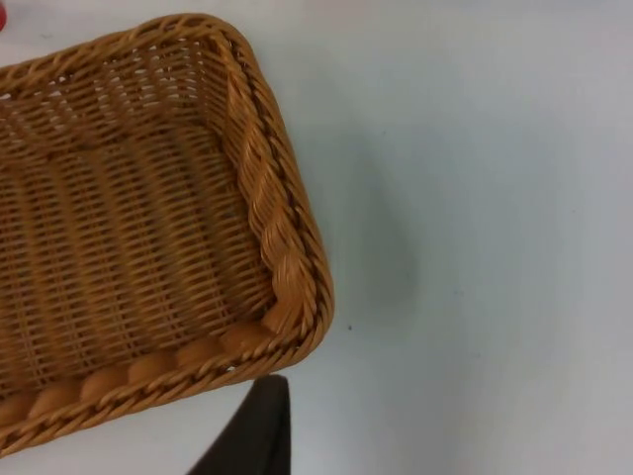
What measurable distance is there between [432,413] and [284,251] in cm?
12.2

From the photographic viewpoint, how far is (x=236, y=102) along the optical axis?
12.74 inches

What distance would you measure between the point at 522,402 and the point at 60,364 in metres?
0.253

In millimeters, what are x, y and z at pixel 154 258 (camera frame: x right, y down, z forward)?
(-92, 2, 344)

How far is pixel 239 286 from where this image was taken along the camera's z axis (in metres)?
0.341

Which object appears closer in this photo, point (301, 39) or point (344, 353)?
point (344, 353)

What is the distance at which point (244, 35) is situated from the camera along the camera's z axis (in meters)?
0.388

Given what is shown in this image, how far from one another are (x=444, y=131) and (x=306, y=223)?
127 millimetres

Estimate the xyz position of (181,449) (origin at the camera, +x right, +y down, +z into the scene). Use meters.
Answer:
(-0.073, 0.107, 0.333)

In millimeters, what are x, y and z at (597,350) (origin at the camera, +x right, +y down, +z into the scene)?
(156, 53, 337)

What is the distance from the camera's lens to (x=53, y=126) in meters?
0.345

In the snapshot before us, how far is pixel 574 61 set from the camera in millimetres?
377

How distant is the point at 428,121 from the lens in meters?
0.371

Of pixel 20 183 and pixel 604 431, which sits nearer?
pixel 604 431

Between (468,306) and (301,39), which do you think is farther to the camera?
(301,39)

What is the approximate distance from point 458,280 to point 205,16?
203 mm

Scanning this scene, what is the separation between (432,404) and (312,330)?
9.6cm

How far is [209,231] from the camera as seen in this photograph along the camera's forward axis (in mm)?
347

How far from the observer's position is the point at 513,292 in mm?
346

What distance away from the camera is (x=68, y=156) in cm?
36.0

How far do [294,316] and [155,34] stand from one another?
0.169 metres
